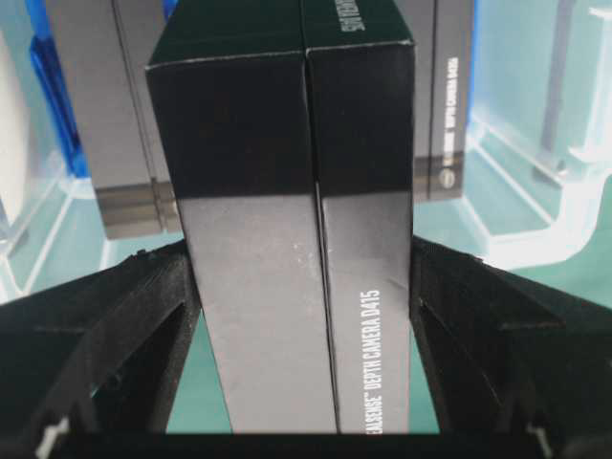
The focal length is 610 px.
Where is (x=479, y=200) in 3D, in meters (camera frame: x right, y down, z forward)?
(0.108, -0.010, 0.388)

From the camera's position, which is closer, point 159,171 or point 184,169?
point 184,169

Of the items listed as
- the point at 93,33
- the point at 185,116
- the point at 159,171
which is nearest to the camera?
the point at 185,116

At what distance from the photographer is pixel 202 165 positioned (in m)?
0.14

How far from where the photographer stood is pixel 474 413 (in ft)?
0.41

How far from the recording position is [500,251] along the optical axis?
0.34 meters

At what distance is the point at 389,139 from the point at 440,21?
0.20 meters

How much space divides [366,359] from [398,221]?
44 mm

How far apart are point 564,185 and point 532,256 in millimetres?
43

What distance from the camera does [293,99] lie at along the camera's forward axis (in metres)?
0.13

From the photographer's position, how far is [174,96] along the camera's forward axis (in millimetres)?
125

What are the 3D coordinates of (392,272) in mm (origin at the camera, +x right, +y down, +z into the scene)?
(21, 14, 153)

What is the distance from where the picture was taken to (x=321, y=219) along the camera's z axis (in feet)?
0.47

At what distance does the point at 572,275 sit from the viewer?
0.56m

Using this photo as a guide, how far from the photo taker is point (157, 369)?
13.7cm

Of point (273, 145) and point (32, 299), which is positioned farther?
point (273, 145)

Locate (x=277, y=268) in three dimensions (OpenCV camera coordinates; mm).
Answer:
(-7, 13, 151)

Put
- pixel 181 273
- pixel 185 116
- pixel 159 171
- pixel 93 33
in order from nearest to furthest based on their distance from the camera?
pixel 185 116 → pixel 181 273 → pixel 93 33 → pixel 159 171

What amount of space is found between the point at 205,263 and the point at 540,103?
278 millimetres

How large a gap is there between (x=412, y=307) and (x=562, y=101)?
22.8 cm

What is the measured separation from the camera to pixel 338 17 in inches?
5.36

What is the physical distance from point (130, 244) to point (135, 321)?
0.25 m
